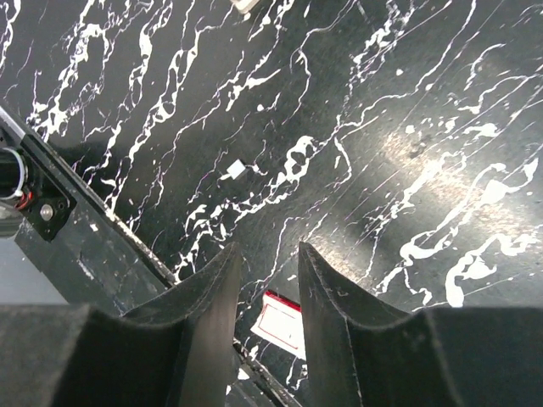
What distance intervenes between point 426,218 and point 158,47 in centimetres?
32.0

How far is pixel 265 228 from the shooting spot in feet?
1.052

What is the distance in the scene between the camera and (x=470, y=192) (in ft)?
0.855

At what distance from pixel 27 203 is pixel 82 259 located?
10.9cm

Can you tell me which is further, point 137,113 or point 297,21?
point 137,113

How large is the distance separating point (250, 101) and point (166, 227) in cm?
16.0

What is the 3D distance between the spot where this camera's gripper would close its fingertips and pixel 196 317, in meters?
0.081

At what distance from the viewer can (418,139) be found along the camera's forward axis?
272 millimetres

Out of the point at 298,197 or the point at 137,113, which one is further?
the point at 137,113

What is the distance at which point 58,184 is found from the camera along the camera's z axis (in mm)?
411

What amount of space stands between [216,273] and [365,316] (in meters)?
0.051

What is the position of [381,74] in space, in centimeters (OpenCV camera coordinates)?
(9.3, -11.3, 28.0)

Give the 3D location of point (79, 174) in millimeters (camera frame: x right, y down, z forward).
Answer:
(-234, -40, 401)

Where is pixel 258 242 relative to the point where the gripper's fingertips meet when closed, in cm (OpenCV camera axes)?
(-1.2, 1.5, 17.4)

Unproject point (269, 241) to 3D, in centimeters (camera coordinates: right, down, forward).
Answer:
(-0.2, 3.3, 32.0)

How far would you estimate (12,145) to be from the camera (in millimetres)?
437

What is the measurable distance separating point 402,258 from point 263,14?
0.258 meters

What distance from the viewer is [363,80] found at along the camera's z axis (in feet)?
0.937

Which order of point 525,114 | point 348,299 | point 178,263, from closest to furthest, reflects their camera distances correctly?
point 348,299 → point 525,114 → point 178,263

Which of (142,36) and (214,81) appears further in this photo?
(142,36)

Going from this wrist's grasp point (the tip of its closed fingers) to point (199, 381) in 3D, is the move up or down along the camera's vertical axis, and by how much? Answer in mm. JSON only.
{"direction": "down", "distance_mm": 17}

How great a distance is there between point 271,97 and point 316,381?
269 mm

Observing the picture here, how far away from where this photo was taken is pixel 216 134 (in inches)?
13.22

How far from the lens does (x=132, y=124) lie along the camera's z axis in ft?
1.218

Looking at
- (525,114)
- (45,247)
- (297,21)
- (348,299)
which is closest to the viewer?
(348,299)

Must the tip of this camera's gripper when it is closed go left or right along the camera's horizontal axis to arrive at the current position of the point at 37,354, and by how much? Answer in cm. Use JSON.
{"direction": "left", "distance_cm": 2.1}

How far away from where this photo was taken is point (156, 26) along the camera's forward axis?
1.170ft
